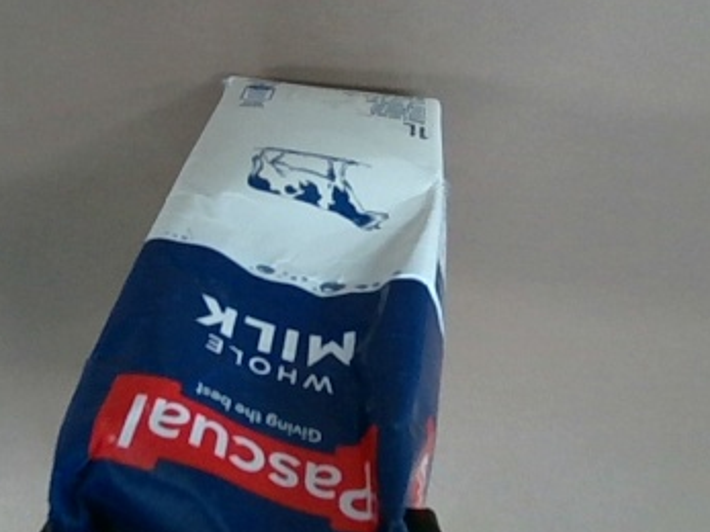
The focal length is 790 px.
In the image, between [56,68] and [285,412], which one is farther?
[56,68]

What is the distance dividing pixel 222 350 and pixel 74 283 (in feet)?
0.652

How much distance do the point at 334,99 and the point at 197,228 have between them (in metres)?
0.092

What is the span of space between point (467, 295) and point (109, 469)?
0.743 ft

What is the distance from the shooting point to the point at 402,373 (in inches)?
6.00

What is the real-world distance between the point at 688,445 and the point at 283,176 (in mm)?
271

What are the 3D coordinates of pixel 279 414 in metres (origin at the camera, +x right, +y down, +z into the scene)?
(-0.014, 0.027, 0.142)

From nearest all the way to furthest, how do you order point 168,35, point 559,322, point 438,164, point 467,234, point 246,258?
point 246,258 < point 438,164 < point 168,35 < point 467,234 < point 559,322

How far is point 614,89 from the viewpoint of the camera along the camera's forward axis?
28.8 centimetres

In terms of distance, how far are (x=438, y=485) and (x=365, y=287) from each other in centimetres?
24.4

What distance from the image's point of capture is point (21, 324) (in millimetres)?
336

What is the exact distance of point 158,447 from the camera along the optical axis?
129mm

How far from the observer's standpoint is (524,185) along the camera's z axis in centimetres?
30.7

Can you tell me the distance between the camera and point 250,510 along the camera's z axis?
0.415 ft

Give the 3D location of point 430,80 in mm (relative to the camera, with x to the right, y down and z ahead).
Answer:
(27, -66, 284)

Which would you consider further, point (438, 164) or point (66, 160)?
point (66, 160)

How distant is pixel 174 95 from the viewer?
0.284 meters

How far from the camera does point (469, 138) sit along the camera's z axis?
29.6cm

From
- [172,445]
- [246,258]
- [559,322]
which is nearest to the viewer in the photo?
[172,445]

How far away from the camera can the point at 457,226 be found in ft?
1.036

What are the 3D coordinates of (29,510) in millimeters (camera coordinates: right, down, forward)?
(-169, 127, 399)

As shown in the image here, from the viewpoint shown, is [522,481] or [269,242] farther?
[522,481]

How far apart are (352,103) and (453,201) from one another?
0.245ft
